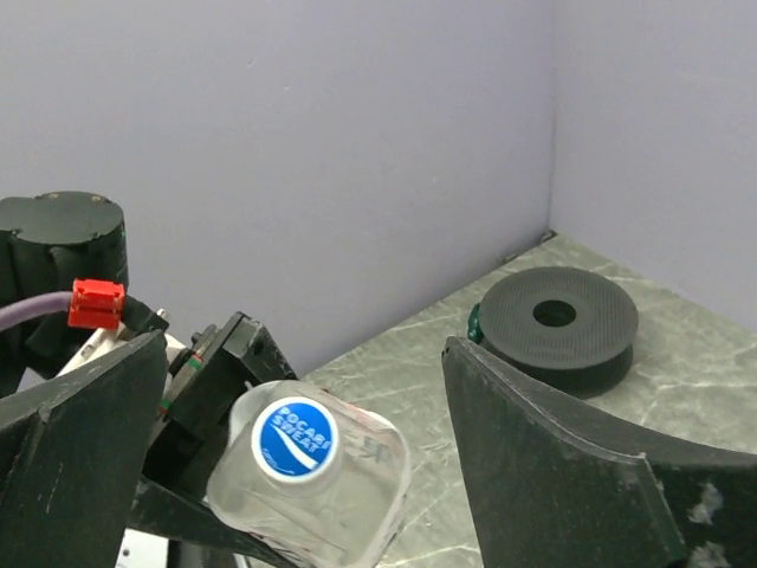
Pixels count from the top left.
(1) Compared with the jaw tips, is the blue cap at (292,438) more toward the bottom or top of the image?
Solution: Bottom
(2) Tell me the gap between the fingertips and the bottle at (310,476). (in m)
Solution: About 0.047 m
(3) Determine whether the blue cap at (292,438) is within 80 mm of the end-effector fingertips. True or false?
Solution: True
